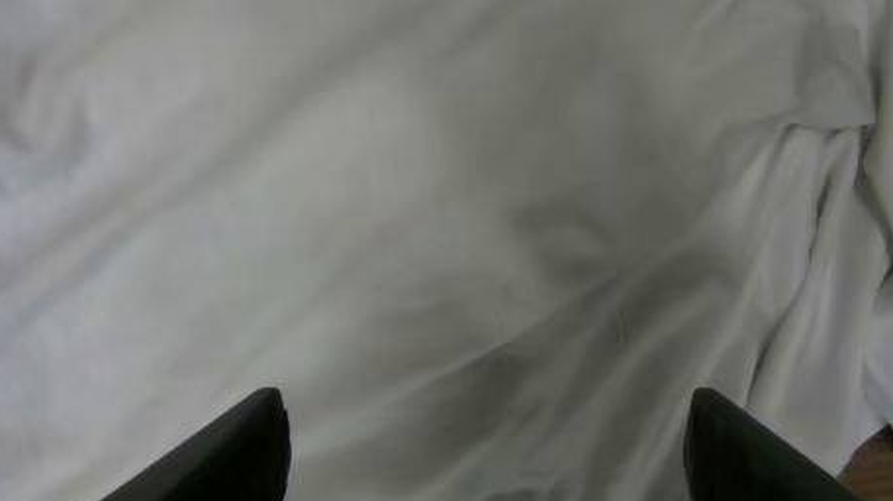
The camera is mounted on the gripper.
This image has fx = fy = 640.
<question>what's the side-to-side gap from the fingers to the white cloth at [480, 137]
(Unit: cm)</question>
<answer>left by 0.4</answer>
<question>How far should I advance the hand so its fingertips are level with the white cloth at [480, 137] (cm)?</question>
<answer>12.6</answer>
